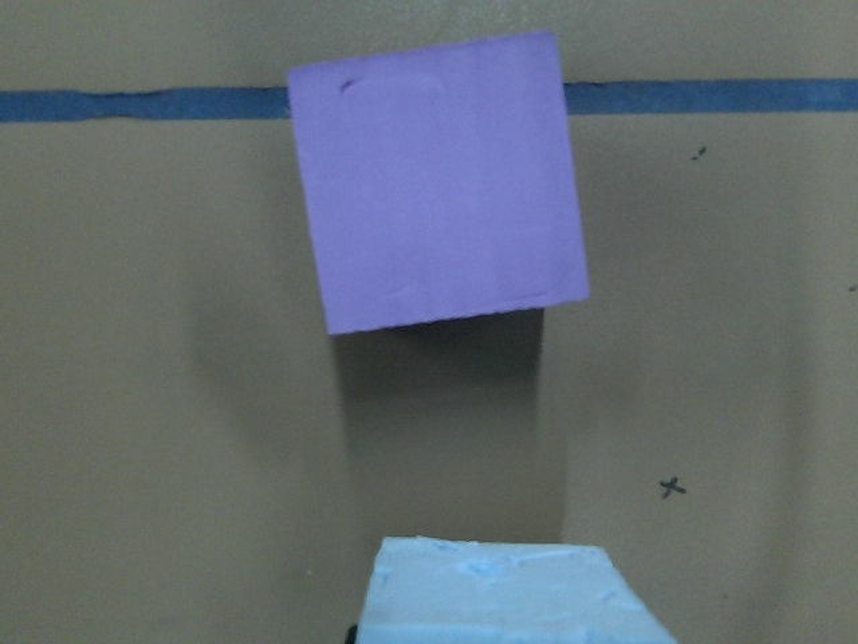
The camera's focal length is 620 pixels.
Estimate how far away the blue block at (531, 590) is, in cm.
13.8
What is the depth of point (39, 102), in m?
0.196
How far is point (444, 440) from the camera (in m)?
0.201
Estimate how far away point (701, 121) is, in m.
0.193
